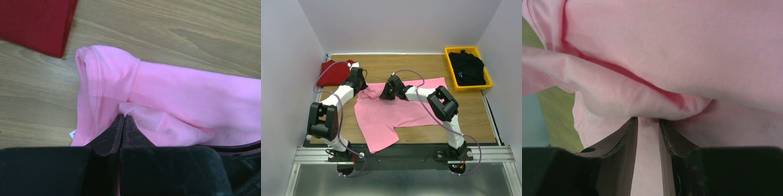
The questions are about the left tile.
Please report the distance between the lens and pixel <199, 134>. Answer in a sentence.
Seen from the camera, pixel <199, 134> lies at a depth of 224 mm.
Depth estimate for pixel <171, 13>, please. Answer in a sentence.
Pixel <171, 13> has a depth from the camera of 229 mm.
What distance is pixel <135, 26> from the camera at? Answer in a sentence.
The estimated depth of pixel <135, 26> from the camera is 222 mm.
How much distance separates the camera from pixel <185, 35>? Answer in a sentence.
Relative to the camera, pixel <185, 35> sits at a depth of 237 mm.
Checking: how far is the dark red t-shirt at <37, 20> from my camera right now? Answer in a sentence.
From the lens, the dark red t-shirt at <37, 20> is about 175 mm away.
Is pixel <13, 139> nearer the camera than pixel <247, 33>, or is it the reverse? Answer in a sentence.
Of the two, pixel <13, 139> and pixel <247, 33>, the one nearest the camera is pixel <13, 139>.
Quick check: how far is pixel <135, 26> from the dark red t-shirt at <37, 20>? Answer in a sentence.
Taking depth into account, pixel <135, 26> and the dark red t-shirt at <37, 20> are 120 mm apart.
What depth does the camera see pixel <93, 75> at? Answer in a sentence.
Looking through the camera, pixel <93, 75> is about 179 mm away.
